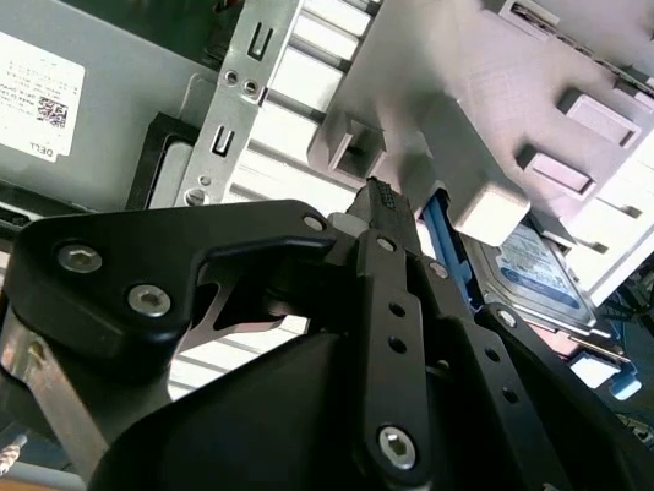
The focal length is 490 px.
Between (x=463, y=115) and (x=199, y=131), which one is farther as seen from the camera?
(x=463, y=115)

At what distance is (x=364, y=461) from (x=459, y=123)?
0.257 meters

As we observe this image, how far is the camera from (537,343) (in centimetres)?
11.5

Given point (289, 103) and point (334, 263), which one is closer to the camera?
point (334, 263)

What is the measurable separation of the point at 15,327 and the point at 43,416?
18mm

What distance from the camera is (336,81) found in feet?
1.074

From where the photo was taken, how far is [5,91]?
6.96 inches

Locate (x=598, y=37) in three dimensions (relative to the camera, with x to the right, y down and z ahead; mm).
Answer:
(175, -134, 302)

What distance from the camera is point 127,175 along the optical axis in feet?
0.641

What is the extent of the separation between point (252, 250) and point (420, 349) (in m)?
0.039

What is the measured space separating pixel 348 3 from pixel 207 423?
294 mm

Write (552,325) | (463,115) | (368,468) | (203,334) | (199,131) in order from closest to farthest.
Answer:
1. (368,468)
2. (203,334)
3. (199,131)
4. (552,325)
5. (463,115)

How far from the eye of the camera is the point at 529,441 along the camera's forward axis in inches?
3.00

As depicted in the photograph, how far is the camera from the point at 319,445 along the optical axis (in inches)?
2.77

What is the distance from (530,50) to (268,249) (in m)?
0.281

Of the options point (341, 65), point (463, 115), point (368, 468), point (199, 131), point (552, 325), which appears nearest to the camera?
point (368, 468)

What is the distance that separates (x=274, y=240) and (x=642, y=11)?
0.316 metres

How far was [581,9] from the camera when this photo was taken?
0.293 m

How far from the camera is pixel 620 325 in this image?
1.543 meters

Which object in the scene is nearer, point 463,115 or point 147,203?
point 147,203

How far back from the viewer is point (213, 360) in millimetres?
479

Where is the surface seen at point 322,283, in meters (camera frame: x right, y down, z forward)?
(-0.001, 0.009, 0.115)

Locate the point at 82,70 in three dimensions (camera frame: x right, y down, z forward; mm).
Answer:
(-86, -62, 172)
